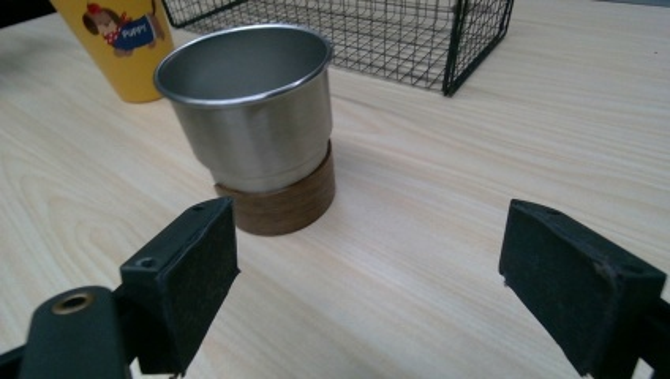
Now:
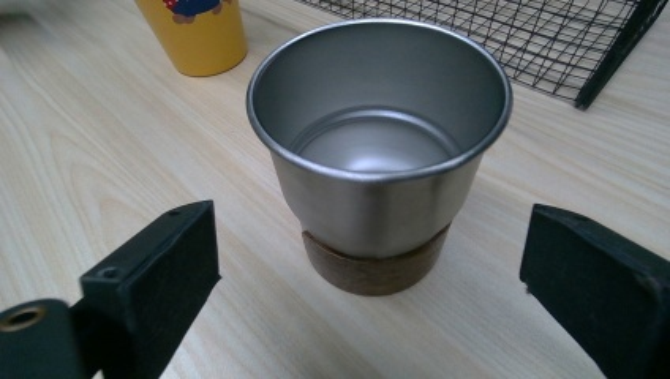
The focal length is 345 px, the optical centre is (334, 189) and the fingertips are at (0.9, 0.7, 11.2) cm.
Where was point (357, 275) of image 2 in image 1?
[257, 211]
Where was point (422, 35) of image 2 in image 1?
[284, 34]
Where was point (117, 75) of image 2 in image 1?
[67, 107]
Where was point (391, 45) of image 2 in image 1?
[267, 45]
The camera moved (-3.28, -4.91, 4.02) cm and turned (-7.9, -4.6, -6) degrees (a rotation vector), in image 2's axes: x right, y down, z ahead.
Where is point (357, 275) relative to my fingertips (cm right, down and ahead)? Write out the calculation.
Match in image 1: (257, 211)
Lens distortion: small
Corrected for the turn = (257, 211) rotated by (7.9, 4.6, 6) degrees = (286, 157)
Parallax in y = 157 - 275 = -118 px
Pixels from centre = 157 - 189 = -32 px
Depth = (focal length * move down - pixels from centre * move ahead) / parallax = (345 * (-4.91) - (-32) * 4.02) / (-118) = (-1693.95 - (-128.64)) / (-118) = -1565.31 / (-118) = 13.3 cm
Right of the camera = (x - centre x) * depth / focal length = (357 - 334) * 13.3 / 345 = 0.9 cm
Down from the camera = (y - centre y) * depth / focal length = (275 - 189) * 13.3 / 345 = 3.3 cm
Offset = (right, down, depth) - fingertips = (0.9, 3.3, 13.3) - (0.9, 0.7, 11.2) = (0.0, 2.6, 2.1) cm
Is that point where the fingertips would close? no
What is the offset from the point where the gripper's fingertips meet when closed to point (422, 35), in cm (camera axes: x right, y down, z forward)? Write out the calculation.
Match in image 1: (284, 34)
Lens distortion: small
Corrected for the turn = (284, 34) rotated by (7.9, 4.6, 6) degrees = (329, -29)
Parallax in x = 329 - 422 = -93 px
Pixels from centre = 329 - 334 = -5 px
Depth = (focal length * move right - pixels from centre * move ahead) / parallax = (345 * (-3.28) - (-5) * 4.02) / (-93) = (-1131.6 - (-20.1)) / (-93) = -1111.5 / (-93) = 12.0 cm
Right of the camera = (x - centre x) * depth / focal length = (422 - 334) * 12.0 / 345 = 3.1 cm
Down from the camera = (y - centre y) * depth / focal length = (35 - 189) * 12.0 / 345 = -5.4 cm
Offset = (right, down, depth) - fingertips = (3.1, -5.4, 12.0) - (0.9, 0.7, 11.2) = (2.2, -6.1, 0.8) cm
Is that point where the fingertips would close? no
